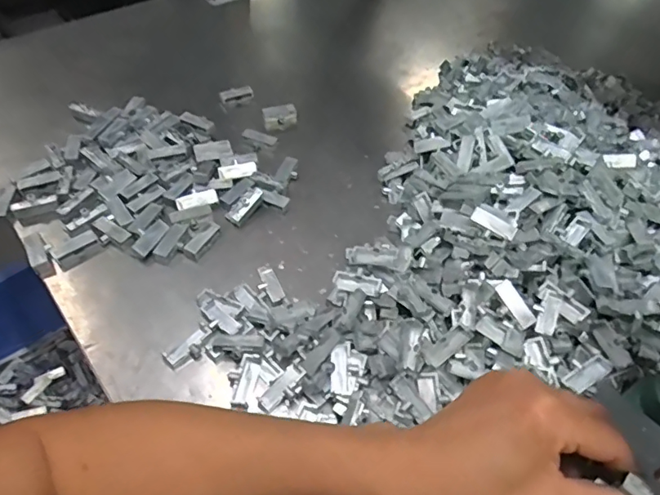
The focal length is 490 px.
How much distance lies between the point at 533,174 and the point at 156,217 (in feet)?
1.080

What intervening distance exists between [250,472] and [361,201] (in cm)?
29.1

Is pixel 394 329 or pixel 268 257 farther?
pixel 268 257

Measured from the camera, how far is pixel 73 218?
1.413 feet

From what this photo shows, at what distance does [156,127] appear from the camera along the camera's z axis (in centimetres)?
52.7

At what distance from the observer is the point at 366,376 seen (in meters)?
0.343

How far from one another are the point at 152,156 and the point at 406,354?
1.033 feet

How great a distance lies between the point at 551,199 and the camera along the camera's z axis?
41.1 cm

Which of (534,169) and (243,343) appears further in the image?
(534,169)

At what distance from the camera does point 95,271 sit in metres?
0.411

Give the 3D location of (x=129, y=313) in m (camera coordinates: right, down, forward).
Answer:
(-0.159, 0.052, 0.391)

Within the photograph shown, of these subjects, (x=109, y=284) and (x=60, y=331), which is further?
(x=60, y=331)

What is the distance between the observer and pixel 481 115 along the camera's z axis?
1.653 feet

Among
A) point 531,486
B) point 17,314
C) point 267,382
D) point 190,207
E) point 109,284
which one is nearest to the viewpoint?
point 531,486

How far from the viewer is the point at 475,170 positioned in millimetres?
449

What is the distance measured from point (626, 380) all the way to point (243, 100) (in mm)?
467

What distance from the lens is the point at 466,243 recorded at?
38.2cm

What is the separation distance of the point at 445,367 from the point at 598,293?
0.447ft

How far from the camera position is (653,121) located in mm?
546

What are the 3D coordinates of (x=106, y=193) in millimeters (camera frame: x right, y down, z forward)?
(-204, -50, 451)

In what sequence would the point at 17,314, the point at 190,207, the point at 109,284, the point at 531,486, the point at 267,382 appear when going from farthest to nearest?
the point at 17,314 → the point at 190,207 → the point at 109,284 → the point at 267,382 → the point at 531,486

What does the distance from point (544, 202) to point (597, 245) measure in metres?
0.053

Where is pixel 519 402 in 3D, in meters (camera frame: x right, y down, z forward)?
(0.087, 0.071, 0.225)
